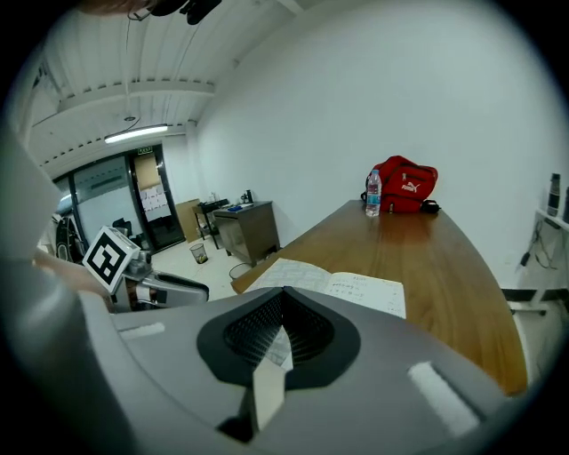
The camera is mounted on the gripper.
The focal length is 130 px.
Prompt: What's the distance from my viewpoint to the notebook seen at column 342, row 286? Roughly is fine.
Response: I'd say 23 centimeters.

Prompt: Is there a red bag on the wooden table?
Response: Yes, a red bag is sitting at the far end of the table.

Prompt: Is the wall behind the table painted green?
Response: No, it's white.

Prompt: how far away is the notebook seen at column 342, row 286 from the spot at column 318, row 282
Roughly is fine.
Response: Roughly 5 centimeters.

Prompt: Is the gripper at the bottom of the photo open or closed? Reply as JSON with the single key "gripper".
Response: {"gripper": "closed"}

